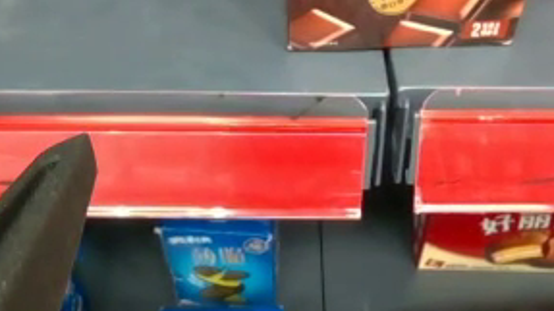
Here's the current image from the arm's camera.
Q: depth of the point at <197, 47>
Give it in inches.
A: About 9.7 in
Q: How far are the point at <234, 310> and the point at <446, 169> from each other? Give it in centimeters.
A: About 27.6 cm
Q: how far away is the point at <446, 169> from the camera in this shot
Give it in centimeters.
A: About 22.8 cm
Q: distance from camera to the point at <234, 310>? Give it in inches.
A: About 18.2 in
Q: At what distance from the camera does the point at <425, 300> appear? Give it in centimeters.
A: About 56.7 cm
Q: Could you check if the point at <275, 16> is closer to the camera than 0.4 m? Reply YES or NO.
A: YES
